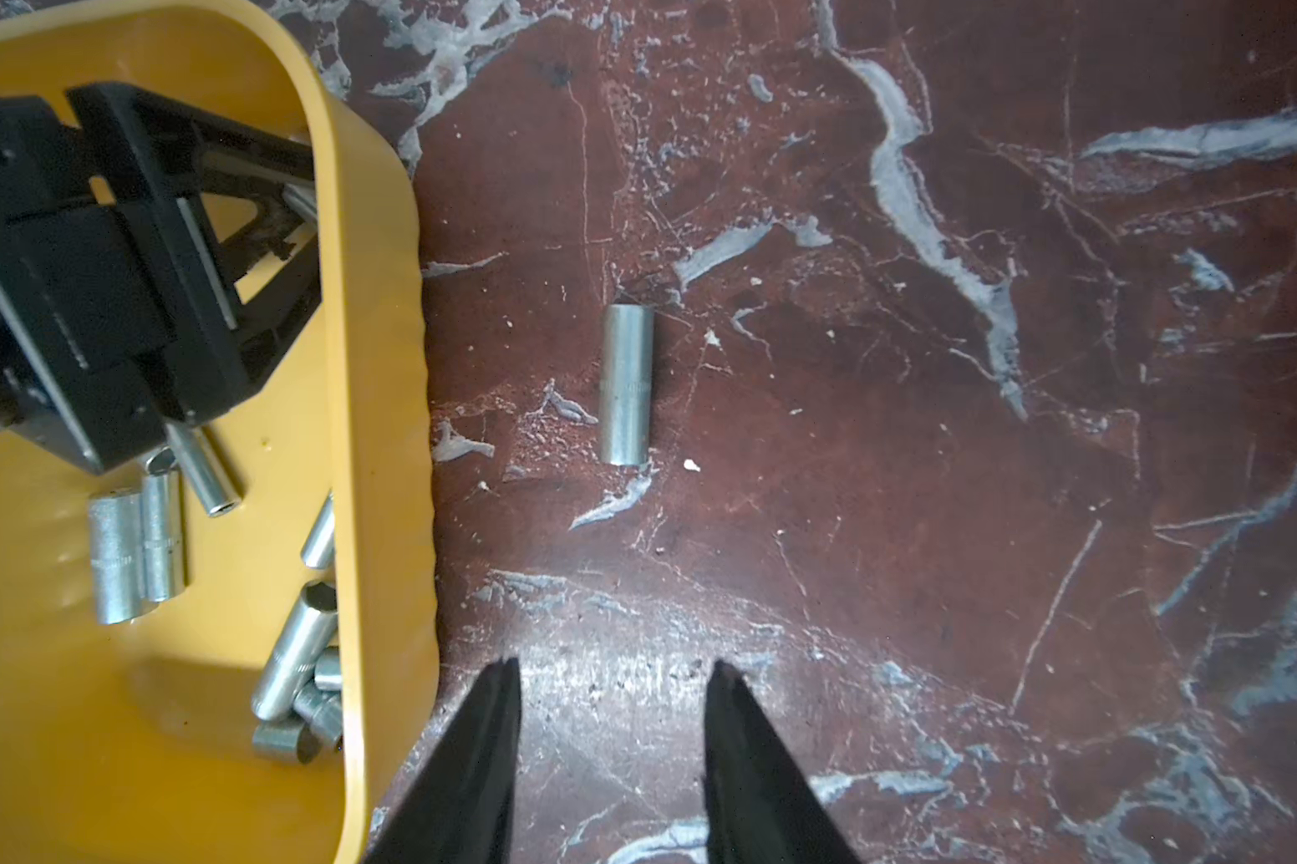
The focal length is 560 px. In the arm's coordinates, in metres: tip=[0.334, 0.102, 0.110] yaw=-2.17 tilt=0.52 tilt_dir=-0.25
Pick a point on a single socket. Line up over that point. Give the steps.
Single socket: pixel (626, 386)
Going straight down, the gripper lands at: (664, 539)
Error right in the picture ≈ -0.010 m
Error up in the picture ≈ 0.049 m
Picture right, in the arm's axes = (cos(yaw), sin(yaw)) = (cos(-2.17), sin(-2.17)) = (-0.564, -0.826)
Picture up, in the arm's axes = (-sin(yaw), cos(yaw)) = (0.826, -0.564)
Move = error right × picture right + error up × picture up = -0.010 × (-0.564, -0.826) + 0.049 × (0.826, -0.564) = (0.046, -0.019) m
Goal = tip + move = (0.334, 0.102) + (0.046, -0.019) = (0.380, 0.083) m
Length of the move = √(0.046² + (-0.019)²) = 0.050 m
Already lined up (within 0.02 m)? 0.050 ≥ 0.02, so no
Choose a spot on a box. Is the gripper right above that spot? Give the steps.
Box: pixel (379, 398)
Going straight down, the gripper lands at: (664, 539)
Error right in the picture ≈ -0.076 m
Error up in the picture ≈ 0.045 m
Picture right, in the arm's axes = (cos(yaw), sin(yaw)) = (cos(-2.17), sin(-2.17)) = (-0.564, -0.826)
Picture up, in the arm's axes = (-sin(yaw), cos(yaw)) = (0.826, -0.564)
Move = error right × picture right + error up × picture up = -0.076 × (-0.564, -0.826) + 0.045 × (0.826, -0.564) = (0.080, 0.037) m
Goal = tip + move = (0.334, 0.102) + (0.080, 0.037) = (0.414, 0.139) m
Length of the move = √(0.080² + 0.037²) = 0.088 m
Lined up (within 0.02 m)? 0.088 ≥ 0.02, so no
